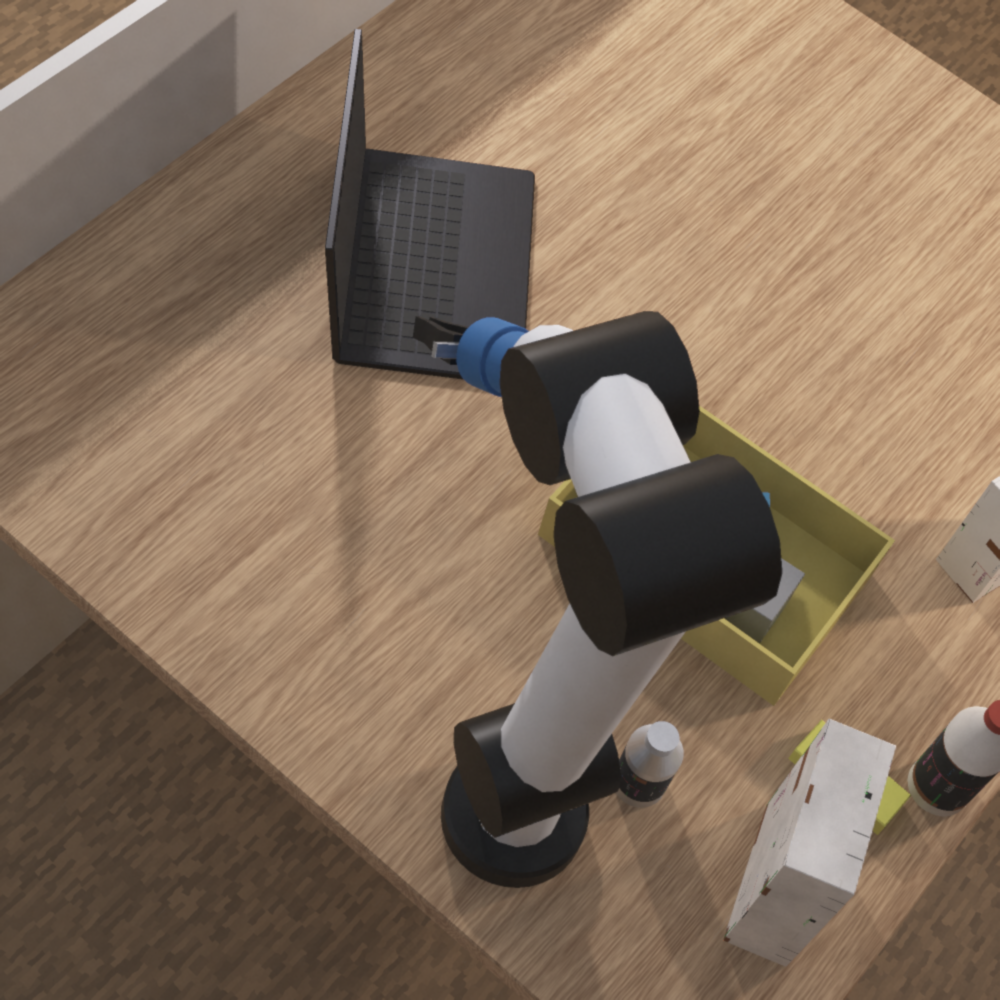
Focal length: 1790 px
- Estimate depth: the spot at (903,782). (in feet)
- About 5.8 ft.
- Which one is deeper in the image, the laptop @ (419,245) or the bottle @ (649,764)?
- The more distant is the laptop.
- Say whether the box @ (811,843) is located less than 12 ft from the camera that shot this. True or false?
- True.
